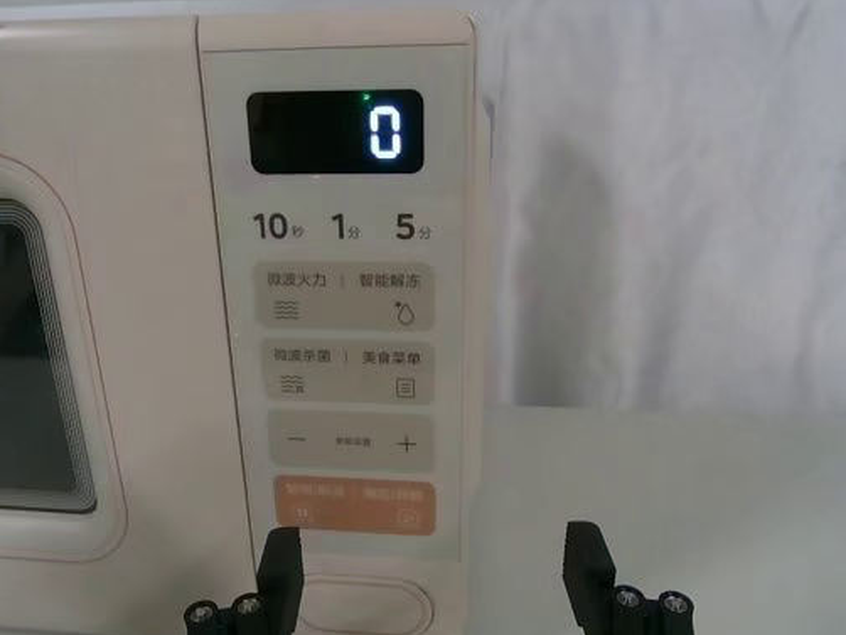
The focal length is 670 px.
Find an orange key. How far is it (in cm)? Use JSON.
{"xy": [358, 506], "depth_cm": 24.1}
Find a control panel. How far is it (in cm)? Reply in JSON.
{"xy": [349, 304], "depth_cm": 21.5}
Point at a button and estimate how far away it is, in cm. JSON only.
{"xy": [368, 607], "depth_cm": 25.7}
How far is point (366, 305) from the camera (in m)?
0.21
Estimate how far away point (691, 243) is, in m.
0.54
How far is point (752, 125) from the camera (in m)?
0.50
